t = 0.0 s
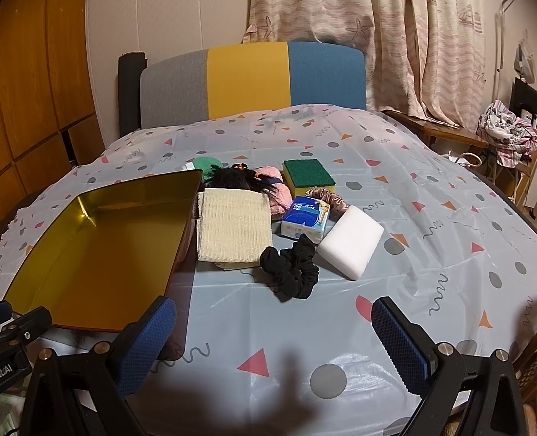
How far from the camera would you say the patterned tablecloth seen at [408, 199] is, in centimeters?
36.0 cm
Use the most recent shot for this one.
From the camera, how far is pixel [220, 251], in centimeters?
24.3 cm
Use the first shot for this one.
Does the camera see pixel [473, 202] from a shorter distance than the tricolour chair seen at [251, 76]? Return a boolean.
true
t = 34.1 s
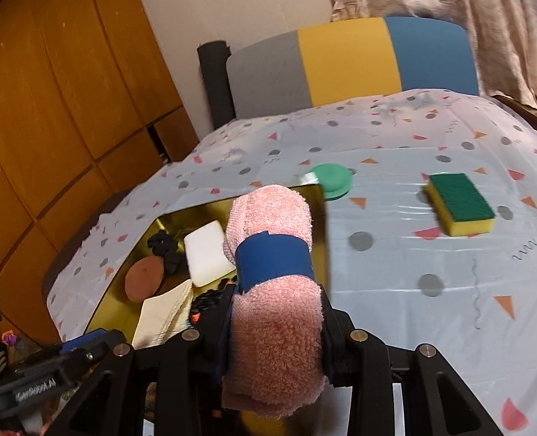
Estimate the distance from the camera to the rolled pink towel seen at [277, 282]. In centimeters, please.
9.0 cm
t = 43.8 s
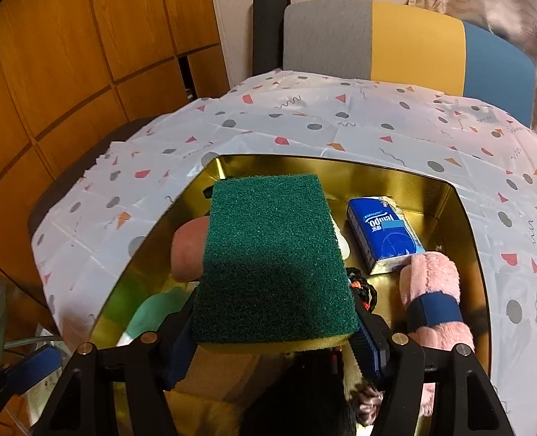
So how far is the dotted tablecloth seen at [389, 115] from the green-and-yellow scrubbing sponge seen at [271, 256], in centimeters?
50.5 cm
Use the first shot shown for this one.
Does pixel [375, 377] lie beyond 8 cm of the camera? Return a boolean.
true
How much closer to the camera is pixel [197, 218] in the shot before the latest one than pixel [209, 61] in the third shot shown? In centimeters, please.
74.1 cm
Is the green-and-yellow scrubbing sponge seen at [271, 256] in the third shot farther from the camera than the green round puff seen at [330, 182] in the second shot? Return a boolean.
false
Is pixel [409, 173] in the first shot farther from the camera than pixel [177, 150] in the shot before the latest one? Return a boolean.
false
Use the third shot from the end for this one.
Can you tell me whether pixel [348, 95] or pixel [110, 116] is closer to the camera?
pixel [348, 95]
